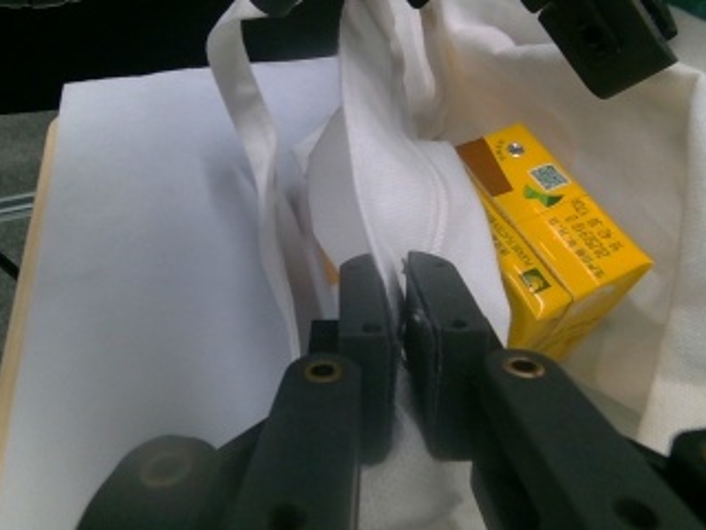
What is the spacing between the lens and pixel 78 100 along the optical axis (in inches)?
13.78

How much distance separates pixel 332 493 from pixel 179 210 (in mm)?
265

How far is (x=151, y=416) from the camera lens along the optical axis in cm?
21.4

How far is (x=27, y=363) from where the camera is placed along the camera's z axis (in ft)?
0.748

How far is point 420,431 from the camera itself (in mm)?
85

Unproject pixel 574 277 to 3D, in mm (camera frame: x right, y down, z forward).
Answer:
(64, 4, 139)

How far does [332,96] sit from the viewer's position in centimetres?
35.8

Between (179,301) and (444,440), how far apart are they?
19.9cm

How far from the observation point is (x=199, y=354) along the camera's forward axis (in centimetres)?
23.3

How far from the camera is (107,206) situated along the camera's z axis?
0.946 ft

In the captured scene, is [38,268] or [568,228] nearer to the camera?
[568,228]

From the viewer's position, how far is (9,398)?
0.219 metres

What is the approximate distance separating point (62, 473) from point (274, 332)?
4.21 inches

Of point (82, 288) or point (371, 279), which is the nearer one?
point (371, 279)

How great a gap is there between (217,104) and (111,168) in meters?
0.090

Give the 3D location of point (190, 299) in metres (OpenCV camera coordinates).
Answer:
(-0.085, 0.018, 0.251)

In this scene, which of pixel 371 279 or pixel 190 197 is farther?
pixel 190 197
